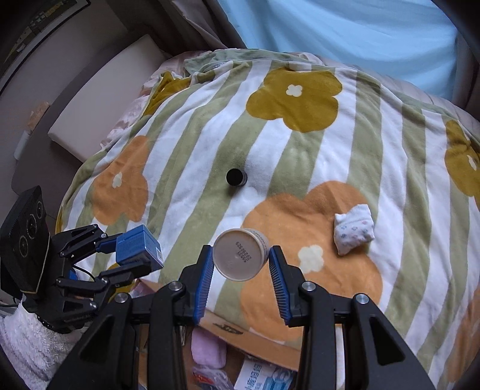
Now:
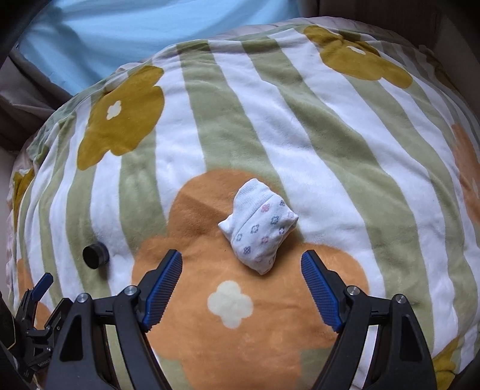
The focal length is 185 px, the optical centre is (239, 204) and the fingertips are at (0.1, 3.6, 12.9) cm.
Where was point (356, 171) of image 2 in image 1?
[415, 241]
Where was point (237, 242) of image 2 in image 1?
[340, 229]
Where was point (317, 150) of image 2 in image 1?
[404, 214]
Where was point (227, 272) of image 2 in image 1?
[321, 242]
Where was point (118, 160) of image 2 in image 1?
[288, 132]
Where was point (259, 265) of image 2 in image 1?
[343, 247]
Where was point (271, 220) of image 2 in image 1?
[363, 230]
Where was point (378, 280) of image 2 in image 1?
[384, 305]
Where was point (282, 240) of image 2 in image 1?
[359, 244]
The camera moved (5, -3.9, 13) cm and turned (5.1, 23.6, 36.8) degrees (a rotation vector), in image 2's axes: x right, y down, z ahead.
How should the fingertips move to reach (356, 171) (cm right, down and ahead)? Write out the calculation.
In image 1: (415, 241)
Lens distortion: too large to triangulate
Estimated depth: about 18.3 cm
Right of the camera: about 13.7 cm
Down from the camera: about -3.9 cm
Offset = (right, down, depth) - fingertips = (13.7, -3.9, 18.3) - (0.1, 3.6, 12.9) = (13.6, -7.5, 5.4) cm
Would closing now pinch that exact spot? no
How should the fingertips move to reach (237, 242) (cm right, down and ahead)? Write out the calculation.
In image 1: (340, 229)
Lens distortion: too large to triangulate
Estimated depth: about 16.2 cm
Right of the camera = (x - centre x) * depth / focal length = (237 - 239) * 16.2 / 185 = -0.2 cm
Down from the camera = (y - centre y) * depth / focal length = (242 - 204) * 16.2 / 185 = 3.3 cm
Offset = (right, down, depth) - fingertips = (-0.2, 3.3, 16.2) - (0.1, 3.6, 12.9) = (-0.3, -0.3, 3.3) cm
Would closing now pinch that exact spot? no
